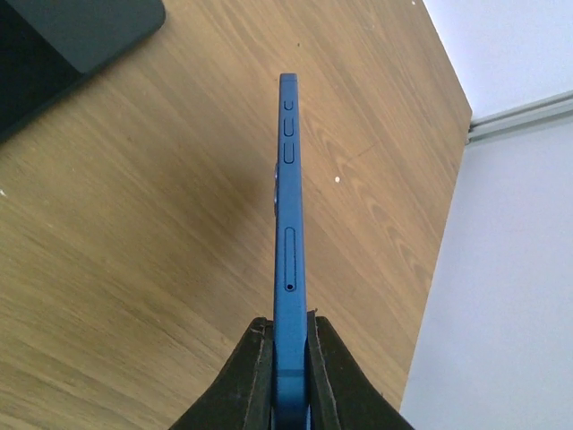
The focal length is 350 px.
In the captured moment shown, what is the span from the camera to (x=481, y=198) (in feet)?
1.47

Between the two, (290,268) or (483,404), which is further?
(483,404)

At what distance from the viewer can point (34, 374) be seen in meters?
0.12

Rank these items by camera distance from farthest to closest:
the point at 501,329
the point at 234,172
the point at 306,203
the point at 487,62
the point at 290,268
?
the point at 487,62 → the point at 501,329 → the point at 306,203 → the point at 234,172 → the point at 290,268

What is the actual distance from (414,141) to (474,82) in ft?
0.75

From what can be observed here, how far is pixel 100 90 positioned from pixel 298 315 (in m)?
0.13

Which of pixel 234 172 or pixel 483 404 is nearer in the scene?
pixel 234 172

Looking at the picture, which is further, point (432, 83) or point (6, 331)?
point (432, 83)

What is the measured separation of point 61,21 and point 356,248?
0.706 feet

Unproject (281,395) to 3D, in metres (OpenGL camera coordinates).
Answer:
(-0.001, -0.037, -0.072)

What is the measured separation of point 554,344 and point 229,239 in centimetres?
29.2

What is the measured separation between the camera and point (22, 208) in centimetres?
12.7

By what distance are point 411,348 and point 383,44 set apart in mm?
282

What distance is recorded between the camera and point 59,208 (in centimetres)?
13.5

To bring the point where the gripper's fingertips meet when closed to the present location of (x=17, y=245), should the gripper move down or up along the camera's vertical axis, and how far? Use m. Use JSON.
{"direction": "up", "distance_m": 0.023}

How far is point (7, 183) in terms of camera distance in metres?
0.12

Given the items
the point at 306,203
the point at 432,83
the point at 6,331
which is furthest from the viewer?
the point at 432,83

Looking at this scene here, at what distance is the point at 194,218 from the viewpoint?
0.17 meters

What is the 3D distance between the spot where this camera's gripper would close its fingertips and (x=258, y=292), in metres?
0.10

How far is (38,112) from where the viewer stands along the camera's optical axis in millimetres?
129

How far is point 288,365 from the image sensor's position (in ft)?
0.25

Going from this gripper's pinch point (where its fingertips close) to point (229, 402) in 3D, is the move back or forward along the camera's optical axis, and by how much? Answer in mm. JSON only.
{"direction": "back", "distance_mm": 41}

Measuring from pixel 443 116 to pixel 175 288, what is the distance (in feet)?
1.24

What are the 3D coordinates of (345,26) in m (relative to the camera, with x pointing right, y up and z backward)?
(0.048, 0.160, -0.293)

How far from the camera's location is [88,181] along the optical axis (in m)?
0.14

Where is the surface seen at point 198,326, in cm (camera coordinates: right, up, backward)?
(-4.3, -5.3, -16.8)

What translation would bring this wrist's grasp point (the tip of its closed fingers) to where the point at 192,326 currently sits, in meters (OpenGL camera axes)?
(-0.046, -0.020, -0.071)
